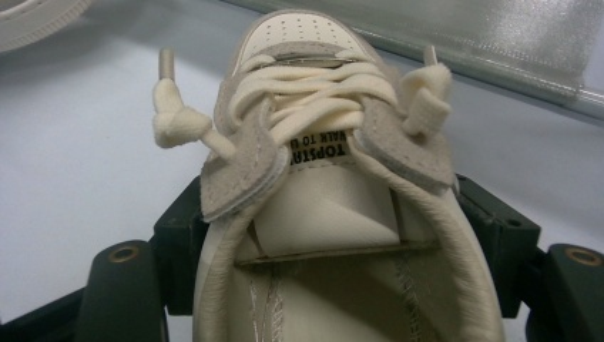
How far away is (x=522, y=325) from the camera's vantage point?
0.299 ft

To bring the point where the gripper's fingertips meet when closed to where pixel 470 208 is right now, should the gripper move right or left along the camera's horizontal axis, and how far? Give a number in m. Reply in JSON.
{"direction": "right", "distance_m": 0.033}

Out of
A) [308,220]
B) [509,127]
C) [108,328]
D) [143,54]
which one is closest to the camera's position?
[108,328]

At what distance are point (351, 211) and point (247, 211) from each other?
22mm

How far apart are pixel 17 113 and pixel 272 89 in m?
0.212

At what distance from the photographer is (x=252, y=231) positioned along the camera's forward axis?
2.75 inches

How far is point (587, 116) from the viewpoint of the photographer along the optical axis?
0.151m

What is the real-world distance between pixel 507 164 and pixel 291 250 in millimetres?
125

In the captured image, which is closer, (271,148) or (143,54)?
(271,148)

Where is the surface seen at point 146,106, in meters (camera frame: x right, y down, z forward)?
(-0.093, -0.039, 0.185)

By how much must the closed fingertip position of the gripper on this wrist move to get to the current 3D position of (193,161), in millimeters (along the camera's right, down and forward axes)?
(-65, -11, 49)

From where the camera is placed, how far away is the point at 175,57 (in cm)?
20.4

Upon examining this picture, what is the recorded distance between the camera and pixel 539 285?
63 mm

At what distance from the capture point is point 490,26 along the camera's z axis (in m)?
0.186

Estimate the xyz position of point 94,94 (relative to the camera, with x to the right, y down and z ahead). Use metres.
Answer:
(-0.131, -0.048, 0.195)

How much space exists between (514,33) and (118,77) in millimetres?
247

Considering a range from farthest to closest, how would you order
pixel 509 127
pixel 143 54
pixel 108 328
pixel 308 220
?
pixel 143 54, pixel 509 127, pixel 308 220, pixel 108 328

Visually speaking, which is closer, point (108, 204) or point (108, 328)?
point (108, 328)

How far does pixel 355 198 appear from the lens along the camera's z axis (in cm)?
6.8

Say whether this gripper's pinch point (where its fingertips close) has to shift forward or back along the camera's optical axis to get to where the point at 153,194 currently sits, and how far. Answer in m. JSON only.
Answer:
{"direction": "forward", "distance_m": 0.042}

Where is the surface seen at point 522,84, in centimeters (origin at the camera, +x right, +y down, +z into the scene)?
(11.3, -4.4, 15.7)

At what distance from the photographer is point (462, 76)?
6.76 inches

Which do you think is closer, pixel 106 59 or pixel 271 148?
pixel 271 148

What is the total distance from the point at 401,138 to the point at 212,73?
0.519ft

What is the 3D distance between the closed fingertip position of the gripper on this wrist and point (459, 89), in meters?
0.107

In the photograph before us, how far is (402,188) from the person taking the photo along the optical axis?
0.210 feet

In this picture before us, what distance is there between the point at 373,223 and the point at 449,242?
0.051ft
